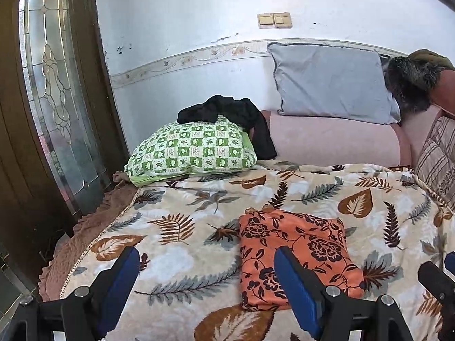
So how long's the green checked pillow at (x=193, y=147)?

51.5 centimeters

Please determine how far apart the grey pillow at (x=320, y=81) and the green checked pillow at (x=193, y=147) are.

66.0 centimeters

